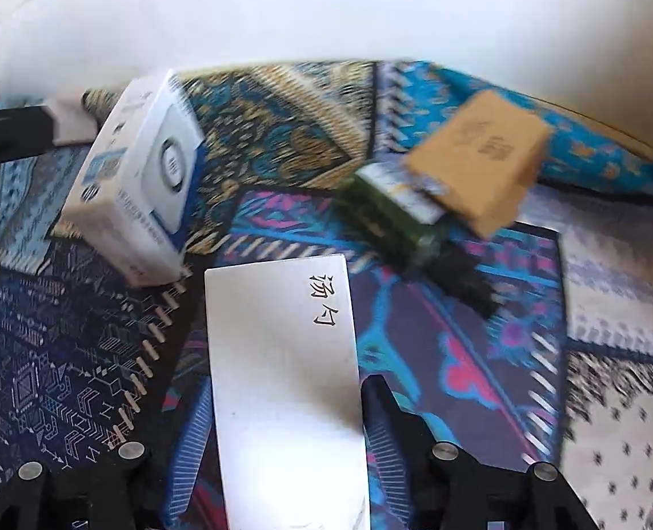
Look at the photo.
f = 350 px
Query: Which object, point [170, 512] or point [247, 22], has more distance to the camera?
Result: point [247, 22]
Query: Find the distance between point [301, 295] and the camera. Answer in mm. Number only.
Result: 113
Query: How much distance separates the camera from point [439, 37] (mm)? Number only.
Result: 172
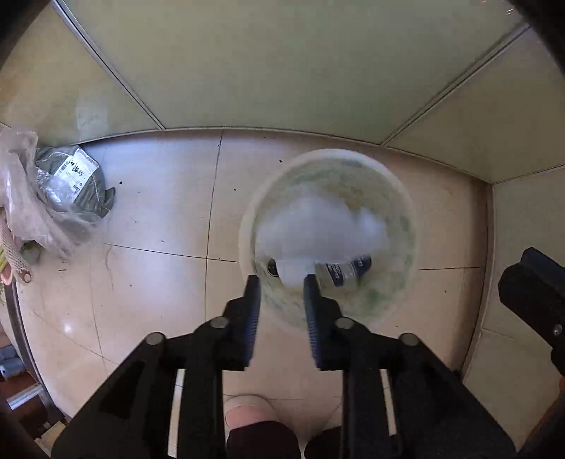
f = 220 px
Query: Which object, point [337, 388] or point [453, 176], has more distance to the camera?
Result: point [453, 176]
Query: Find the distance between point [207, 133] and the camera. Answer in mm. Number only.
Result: 362
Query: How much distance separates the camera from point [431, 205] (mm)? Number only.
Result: 388
